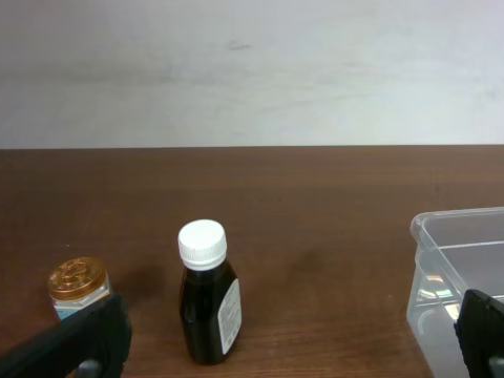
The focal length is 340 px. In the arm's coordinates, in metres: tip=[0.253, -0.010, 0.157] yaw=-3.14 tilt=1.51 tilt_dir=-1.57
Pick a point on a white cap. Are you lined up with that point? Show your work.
White cap: pixel (203, 244)
Going straight down, the gripper lands: below the picture
Error right in the picture ≈ -0.056 m
Error up in the picture ≈ 0.100 m
Picture right, in the arm's axes = (cos(yaw), sin(yaw)) = (cos(-3.14), sin(-3.14)) = (-1.000, -0.002)
Picture up, in the arm's axes = (-sin(yaw), cos(yaw)) = (0.002, -1.000)
Move = error right · picture right + error up · picture up = -0.056 · (-1.000, -0.002) + 0.100 · (0.002, -1.000) = (0.056, -0.100) m
Goal = tip + move = (0.253, -0.010) + (0.056, -0.100) = (0.309, -0.110) m
Length of the move = √(0.056² + (-0.100)²) = 0.115 m
Lined up (within 0.02 m)? 0.115 ≥ 0.02, so no
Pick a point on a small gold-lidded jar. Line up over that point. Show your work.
Small gold-lidded jar: pixel (77, 289)
Going straight down, the gripper lands: below the picture
Error right in the picture ≈ -0.162 m
Error up in the picture ≈ 0.116 m
Picture right, in the arm's axes = (cos(yaw), sin(yaw)) = (cos(-3.14), sin(-3.14)) = (-1.000, -0.002)
Picture up, in the arm's axes = (-sin(yaw), cos(yaw)) = (0.002, -1.000)
Move = error right · picture right + error up · picture up = -0.162 · (-1.000, -0.002) + 0.116 · (0.002, -1.000) = (0.162, -0.116) m
Goal = tip + move = (0.253, -0.010) + (0.162, -0.116) = (0.415, -0.126) m
Length of the move = √(0.162² + (-0.116)²) = 0.199 m
Lined up before the move (within 0.02 m)? 0.199 ≥ 0.02, so no
